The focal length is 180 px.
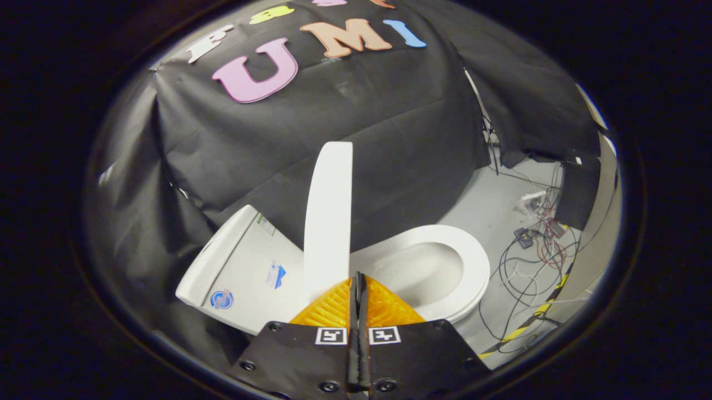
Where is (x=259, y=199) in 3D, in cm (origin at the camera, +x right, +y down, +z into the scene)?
(-38.0, -3.5, 60.9)

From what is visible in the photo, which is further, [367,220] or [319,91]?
[367,220]

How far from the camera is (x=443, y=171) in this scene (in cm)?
79.6

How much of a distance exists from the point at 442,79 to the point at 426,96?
7.20 inches

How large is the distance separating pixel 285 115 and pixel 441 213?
0.887m

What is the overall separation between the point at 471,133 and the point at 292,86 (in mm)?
897

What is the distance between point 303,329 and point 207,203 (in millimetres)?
727

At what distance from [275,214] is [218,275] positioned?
44.6 cm

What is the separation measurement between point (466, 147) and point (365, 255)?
2.700 ft

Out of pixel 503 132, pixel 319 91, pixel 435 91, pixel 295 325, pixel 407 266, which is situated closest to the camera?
pixel 295 325

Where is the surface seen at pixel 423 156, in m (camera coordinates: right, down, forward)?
(0.267, -0.249, 0.726)

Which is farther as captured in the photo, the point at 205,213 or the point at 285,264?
the point at 205,213

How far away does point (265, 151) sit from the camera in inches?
21.59

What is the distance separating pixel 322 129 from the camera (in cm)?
57.1

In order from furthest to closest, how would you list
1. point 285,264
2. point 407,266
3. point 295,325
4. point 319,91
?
point 319,91 → point 407,266 → point 285,264 → point 295,325

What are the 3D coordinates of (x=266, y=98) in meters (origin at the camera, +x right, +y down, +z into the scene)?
(-0.329, -0.434, 0.458)

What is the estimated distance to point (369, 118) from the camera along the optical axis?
595 millimetres

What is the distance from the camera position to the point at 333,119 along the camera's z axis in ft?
1.853

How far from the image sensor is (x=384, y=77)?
531 mm

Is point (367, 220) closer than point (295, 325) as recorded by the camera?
No

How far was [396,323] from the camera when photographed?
7.6cm

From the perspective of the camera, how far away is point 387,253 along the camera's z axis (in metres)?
0.458

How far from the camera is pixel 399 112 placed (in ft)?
2.017
